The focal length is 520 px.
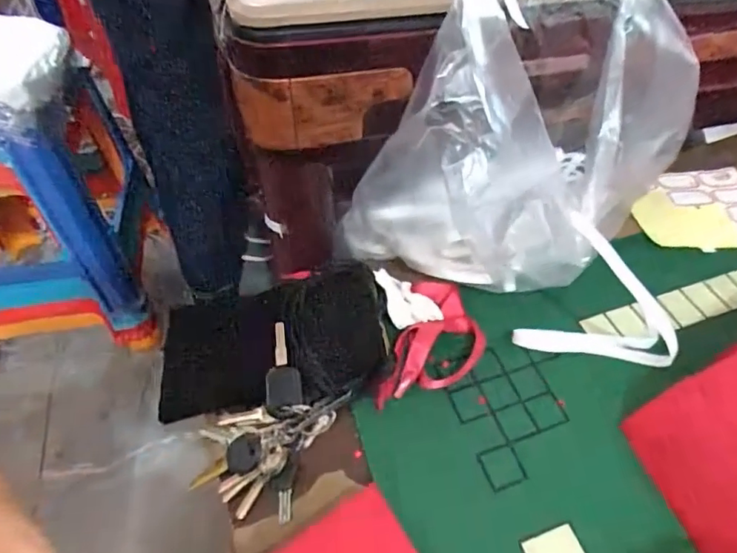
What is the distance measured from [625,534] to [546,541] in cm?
5.8

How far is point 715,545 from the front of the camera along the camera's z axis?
36.9 centimetres

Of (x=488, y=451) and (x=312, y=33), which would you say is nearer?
(x=312, y=33)

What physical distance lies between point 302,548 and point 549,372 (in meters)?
0.248

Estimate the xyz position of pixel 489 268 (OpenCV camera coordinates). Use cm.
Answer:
(11.4, -0.9, 48.1)

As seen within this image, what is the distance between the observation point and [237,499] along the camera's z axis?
414mm

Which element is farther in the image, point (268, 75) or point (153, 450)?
point (153, 450)

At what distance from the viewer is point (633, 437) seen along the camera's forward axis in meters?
0.418

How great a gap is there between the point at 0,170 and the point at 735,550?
93.3 cm

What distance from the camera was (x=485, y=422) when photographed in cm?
44.2

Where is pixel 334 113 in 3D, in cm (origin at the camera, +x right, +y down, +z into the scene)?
(-2.7, -13.7, 42.7)

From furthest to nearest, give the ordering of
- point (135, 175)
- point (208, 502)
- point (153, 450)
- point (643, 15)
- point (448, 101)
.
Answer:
point (135, 175) → point (153, 450) → point (208, 502) → point (643, 15) → point (448, 101)

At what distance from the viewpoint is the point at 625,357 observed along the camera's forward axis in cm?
47.1

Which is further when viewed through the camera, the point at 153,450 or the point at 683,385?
the point at 153,450

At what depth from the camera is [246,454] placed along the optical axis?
42.0cm

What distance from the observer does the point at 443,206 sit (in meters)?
0.473

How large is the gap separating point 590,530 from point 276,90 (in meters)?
0.403

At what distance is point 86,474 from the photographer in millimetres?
910

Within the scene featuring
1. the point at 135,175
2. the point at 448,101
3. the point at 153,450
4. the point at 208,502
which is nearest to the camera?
the point at 448,101

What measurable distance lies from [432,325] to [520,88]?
0.248 m

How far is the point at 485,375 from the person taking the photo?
0.466 metres

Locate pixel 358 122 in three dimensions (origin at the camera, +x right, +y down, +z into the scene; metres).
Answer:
(-0.008, -0.133, 0.437)
